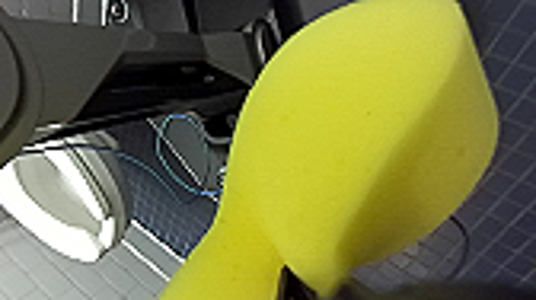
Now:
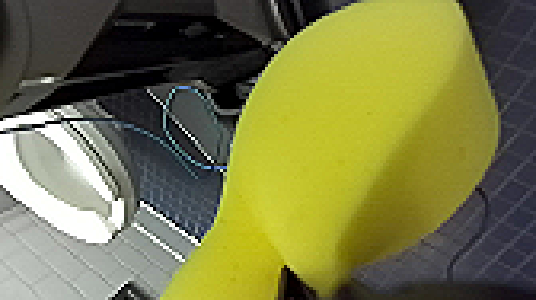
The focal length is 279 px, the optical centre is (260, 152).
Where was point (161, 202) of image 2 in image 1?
[151, 221]
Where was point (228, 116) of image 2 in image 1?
[219, 145]
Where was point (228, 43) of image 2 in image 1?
[217, 85]
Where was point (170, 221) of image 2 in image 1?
[160, 240]
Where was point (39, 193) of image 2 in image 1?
[34, 208]
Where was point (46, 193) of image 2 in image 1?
[39, 208]
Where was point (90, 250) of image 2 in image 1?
[78, 268]
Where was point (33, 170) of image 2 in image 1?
[29, 187]
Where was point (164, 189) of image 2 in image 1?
[155, 209]
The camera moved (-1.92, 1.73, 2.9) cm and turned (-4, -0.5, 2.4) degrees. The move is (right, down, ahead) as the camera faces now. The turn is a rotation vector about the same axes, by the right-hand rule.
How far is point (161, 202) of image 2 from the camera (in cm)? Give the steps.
Same point in image 1: (151, 221)
Lens distortion: small
Corrected for the turn = (151, 221) rotated by (4, 0.5, -2.4) degrees = (158, 205)
Shift in x = 158 − 161 = -3 px, too small to triangulate
Depth by eye ≈ 110.2 cm
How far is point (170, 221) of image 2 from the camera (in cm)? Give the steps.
Same point in image 1: (160, 240)
Lens distortion: small
Corrected for the turn = (160, 240) rotated by (4, 0.5, -2.4) degrees = (168, 223)
Shift in x = 168 − 170 = -2 px, too small to triangulate
Depth by eye ≈ 112.2 cm
